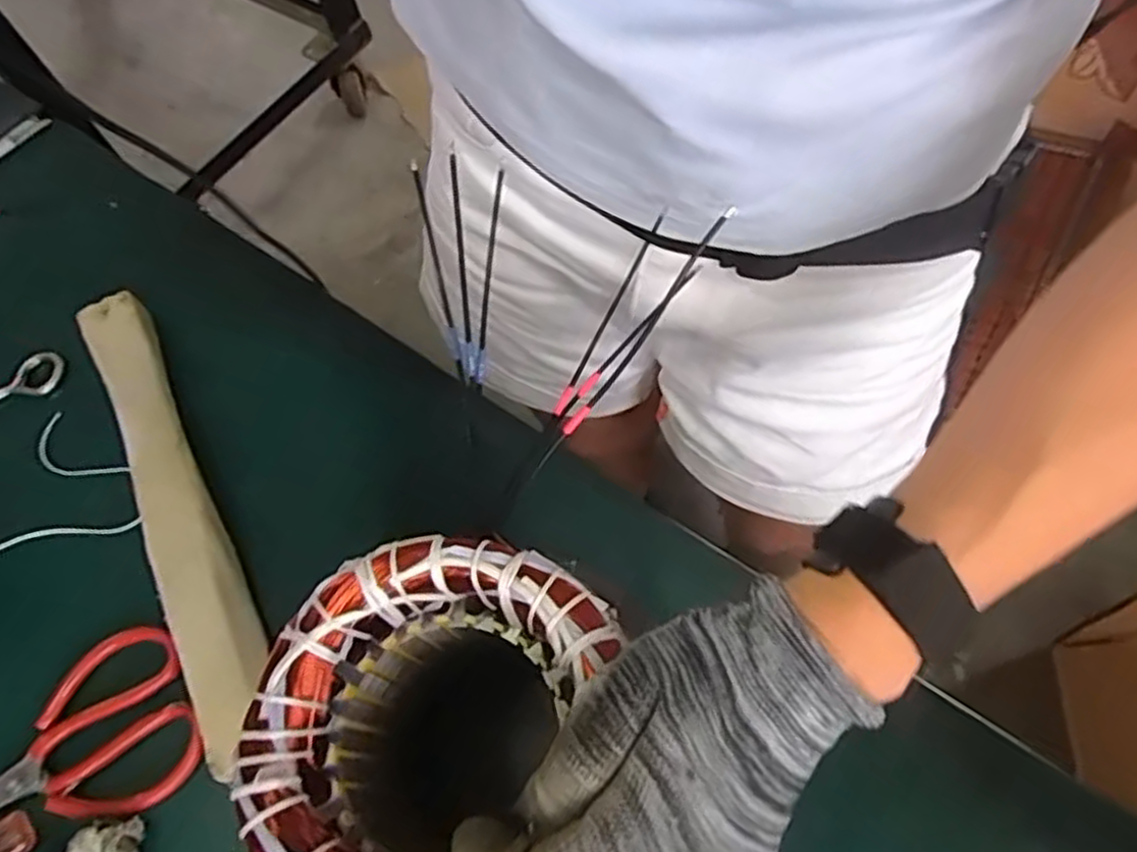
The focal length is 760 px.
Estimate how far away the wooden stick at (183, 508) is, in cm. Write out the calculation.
Edges: (92, 303), (233, 778)
Real size ~ 30.5 cm
Size in pixels = sqrt((233 - 92)**2 + (778 - 303)**2) = 495 px
Depth = focal length * real size / size in pixels = 760 * 30.5 / 495 = 46.8 cm
